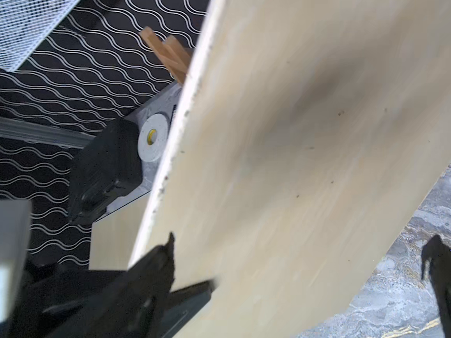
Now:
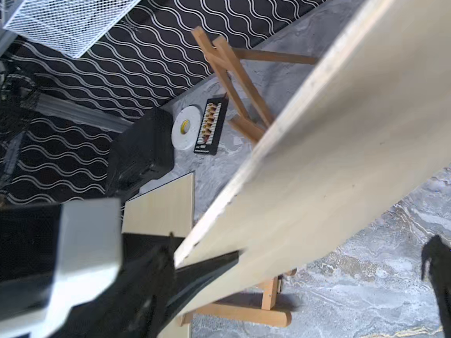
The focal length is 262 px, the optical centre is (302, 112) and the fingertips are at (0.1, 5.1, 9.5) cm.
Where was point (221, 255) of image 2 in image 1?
[186, 287]
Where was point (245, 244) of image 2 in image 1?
[214, 270]
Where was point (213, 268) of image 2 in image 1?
[177, 303]
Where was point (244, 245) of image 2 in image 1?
[213, 272]
